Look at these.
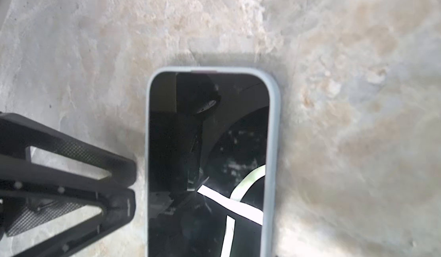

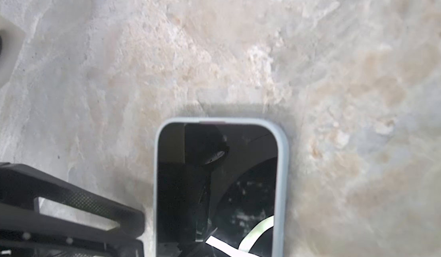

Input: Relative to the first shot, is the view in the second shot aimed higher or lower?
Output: higher
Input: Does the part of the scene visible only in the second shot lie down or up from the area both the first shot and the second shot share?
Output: up
